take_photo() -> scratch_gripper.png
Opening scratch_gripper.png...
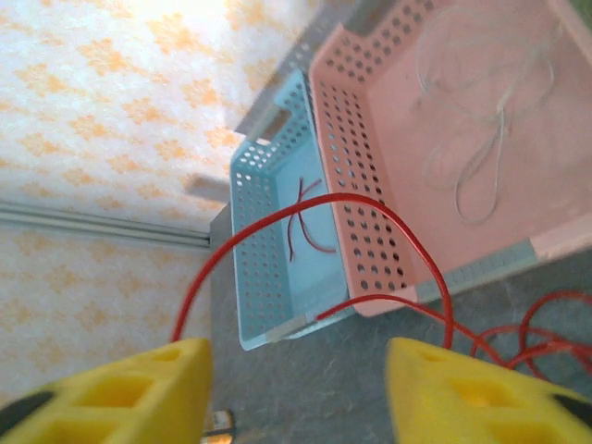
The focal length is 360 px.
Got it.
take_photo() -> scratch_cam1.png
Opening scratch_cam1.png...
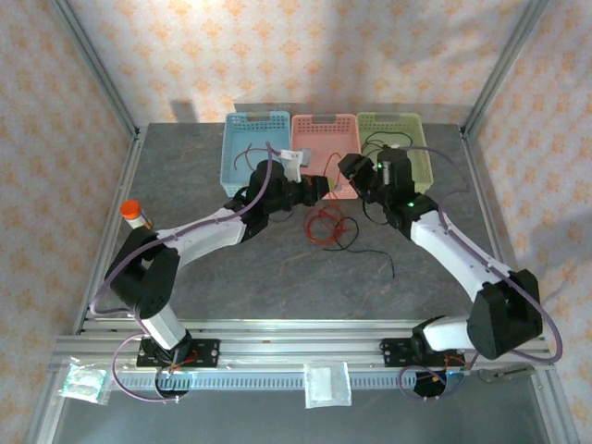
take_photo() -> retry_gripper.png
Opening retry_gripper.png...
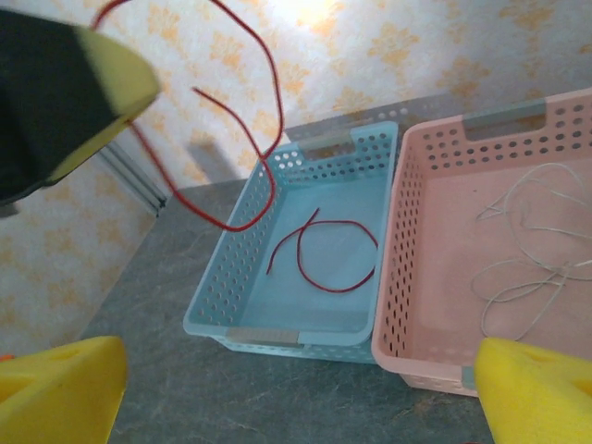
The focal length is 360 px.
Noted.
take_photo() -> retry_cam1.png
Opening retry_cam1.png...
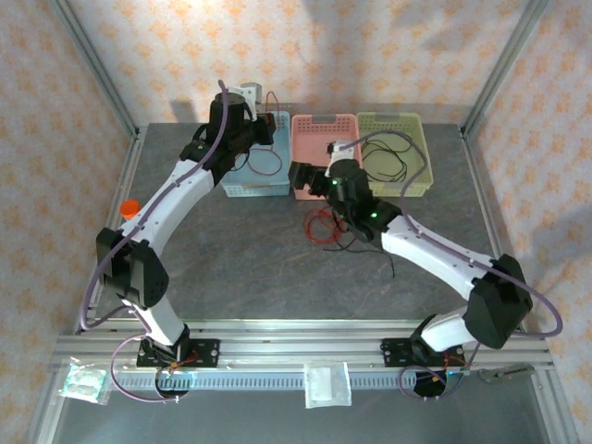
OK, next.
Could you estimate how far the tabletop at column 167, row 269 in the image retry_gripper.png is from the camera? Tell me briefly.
Approximately 60.1 cm.
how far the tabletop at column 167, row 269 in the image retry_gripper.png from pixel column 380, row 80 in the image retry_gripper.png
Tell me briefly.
About 44.1 cm.
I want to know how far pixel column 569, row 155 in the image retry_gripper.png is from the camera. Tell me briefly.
Close to 39.7 cm.
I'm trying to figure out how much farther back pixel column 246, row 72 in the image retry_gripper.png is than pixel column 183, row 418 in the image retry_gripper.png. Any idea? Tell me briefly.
11.0 cm more distance.
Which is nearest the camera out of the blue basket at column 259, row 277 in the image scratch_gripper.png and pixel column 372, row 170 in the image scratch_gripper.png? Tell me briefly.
Going with pixel column 372, row 170 in the image scratch_gripper.png.
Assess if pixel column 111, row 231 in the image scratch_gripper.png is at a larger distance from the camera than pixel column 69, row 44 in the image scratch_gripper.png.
Yes.
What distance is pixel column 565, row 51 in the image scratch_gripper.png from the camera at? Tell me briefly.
Roughly 26.3 cm from the viewpoint.
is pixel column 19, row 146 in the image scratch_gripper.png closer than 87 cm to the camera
Yes.
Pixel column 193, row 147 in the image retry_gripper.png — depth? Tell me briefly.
Somewhere near 66.5 cm.
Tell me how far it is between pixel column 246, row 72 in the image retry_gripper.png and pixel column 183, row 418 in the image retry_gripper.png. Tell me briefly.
Close to 45.0 cm.
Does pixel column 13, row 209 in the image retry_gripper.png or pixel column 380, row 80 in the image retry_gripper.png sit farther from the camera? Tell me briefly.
Pixel column 380, row 80 in the image retry_gripper.png.
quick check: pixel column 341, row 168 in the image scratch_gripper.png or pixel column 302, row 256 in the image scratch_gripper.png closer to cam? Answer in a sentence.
Pixel column 341, row 168 in the image scratch_gripper.png sits closer.
